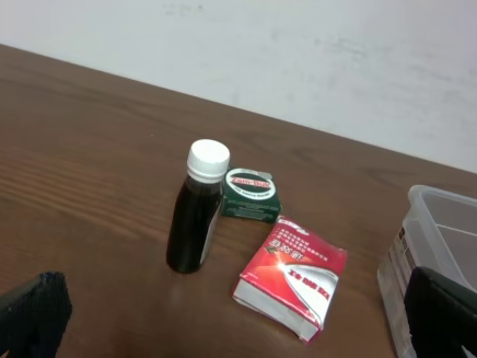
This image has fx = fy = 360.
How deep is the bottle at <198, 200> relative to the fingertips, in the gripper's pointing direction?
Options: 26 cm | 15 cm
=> 15 cm
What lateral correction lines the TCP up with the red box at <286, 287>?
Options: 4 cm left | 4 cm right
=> 4 cm right
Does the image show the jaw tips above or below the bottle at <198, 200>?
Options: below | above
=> below
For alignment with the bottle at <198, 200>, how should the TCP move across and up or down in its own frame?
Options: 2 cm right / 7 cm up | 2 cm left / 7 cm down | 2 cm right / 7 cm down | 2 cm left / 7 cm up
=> 2 cm left / 7 cm down
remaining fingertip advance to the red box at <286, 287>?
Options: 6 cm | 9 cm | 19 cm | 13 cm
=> 13 cm
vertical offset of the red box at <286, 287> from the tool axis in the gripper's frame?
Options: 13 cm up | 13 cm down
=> 13 cm down
